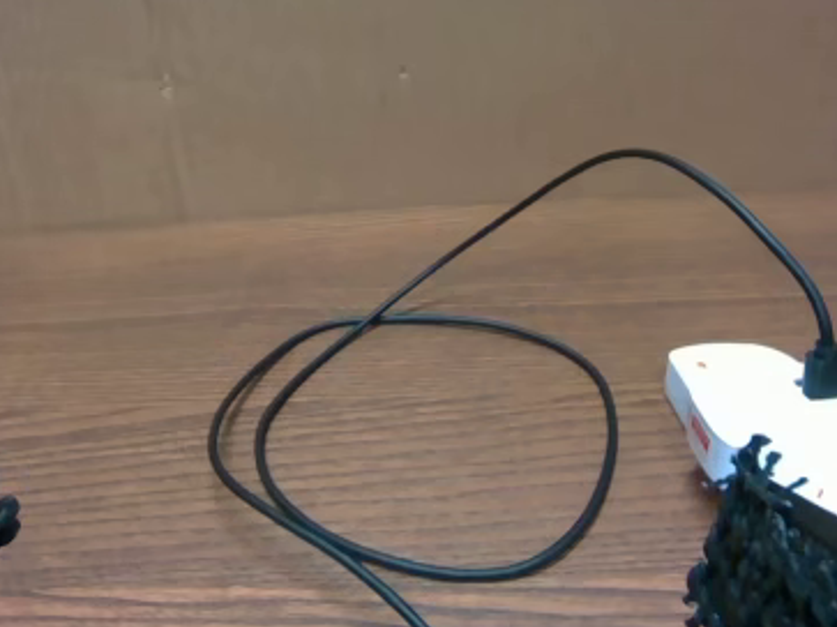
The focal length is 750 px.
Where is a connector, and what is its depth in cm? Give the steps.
Location: (826, 363)
Edge pixels: (821, 397), (829, 342)
Size in pixels = sqrt((829 - 821)^2 + (397 - 342)^2) = 56 px
Physical size: about 2.2 cm
Depth = focal length * physical size / size in pixels = 750 * 2.2 / 56 = 29.5 cm
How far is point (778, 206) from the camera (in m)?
0.59
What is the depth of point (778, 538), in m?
0.08
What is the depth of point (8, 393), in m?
0.44
